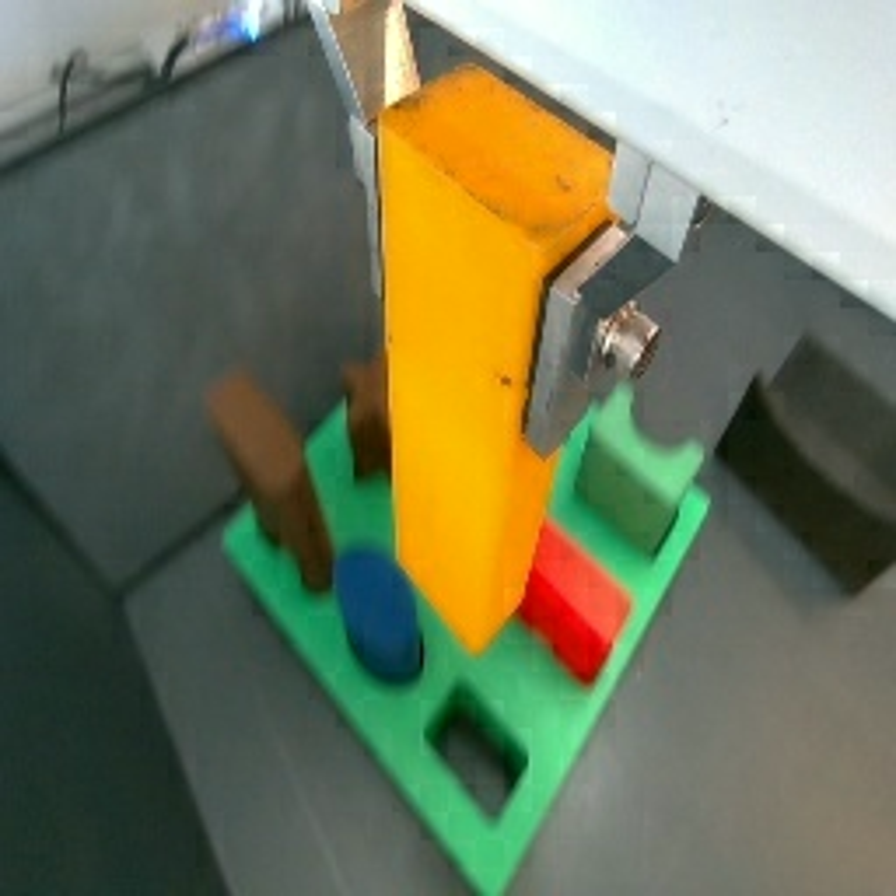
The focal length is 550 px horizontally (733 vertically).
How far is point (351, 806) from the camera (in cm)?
33.3
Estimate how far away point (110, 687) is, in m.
0.329
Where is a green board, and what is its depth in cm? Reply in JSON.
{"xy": [519, 687], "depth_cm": 31.3}
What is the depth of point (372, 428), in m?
0.340
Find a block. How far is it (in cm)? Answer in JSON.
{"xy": [635, 484], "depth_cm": 31.8}
